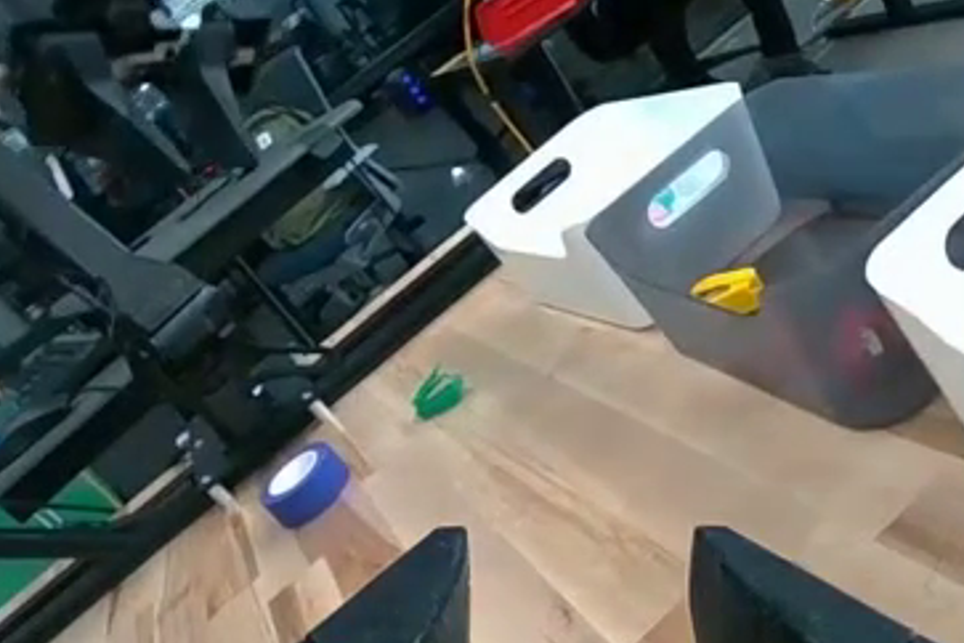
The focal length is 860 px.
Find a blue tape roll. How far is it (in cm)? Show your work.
Location: (309, 482)
Edges: (275, 517), (337, 455)
Span in pixels = √((337 - 275)² + (517 - 455)²) = 88 px
Real span ≈ 5.9 cm
Depth = focal length · real span / span in pixels = 860 · 5.9 / 88 = 57.7 cm
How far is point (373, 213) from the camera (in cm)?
356.3
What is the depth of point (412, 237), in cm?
365.0
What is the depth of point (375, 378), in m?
0.730
